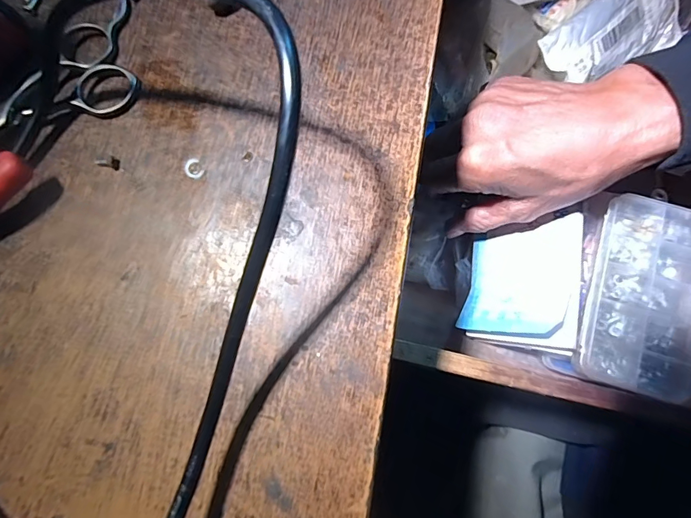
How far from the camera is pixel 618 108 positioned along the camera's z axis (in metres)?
0.223

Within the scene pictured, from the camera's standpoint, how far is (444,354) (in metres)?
0.239

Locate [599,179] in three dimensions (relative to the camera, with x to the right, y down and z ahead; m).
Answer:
(0.148, -0.046, 0.234)

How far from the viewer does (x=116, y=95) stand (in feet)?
0.619

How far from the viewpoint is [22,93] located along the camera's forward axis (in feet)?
0.585

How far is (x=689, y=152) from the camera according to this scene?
0.722 ft

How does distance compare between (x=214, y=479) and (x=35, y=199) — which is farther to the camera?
(x=35, y=199)

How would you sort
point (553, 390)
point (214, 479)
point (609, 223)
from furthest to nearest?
point (609, 223) > point (553, 390) > point (214, 479)

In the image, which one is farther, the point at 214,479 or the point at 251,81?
the point at 251,81

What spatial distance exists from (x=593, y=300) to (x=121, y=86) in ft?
0.987

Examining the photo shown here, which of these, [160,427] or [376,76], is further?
[376,76]

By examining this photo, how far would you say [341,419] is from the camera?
15.7cm

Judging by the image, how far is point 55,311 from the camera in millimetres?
169

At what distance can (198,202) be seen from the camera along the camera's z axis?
0.178 meters

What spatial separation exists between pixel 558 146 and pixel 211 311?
0.673 ft

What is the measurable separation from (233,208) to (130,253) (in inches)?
1.89

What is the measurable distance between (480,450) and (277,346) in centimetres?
33.9

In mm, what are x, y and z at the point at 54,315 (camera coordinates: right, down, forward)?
(-123, 24, 169)

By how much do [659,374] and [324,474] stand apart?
0.235 m

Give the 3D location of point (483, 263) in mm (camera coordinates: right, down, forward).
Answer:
(107, 4, 309)

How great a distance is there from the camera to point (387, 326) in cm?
16.4

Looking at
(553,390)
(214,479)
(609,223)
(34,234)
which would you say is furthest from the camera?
(609,223)

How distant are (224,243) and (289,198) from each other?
0.112 ft
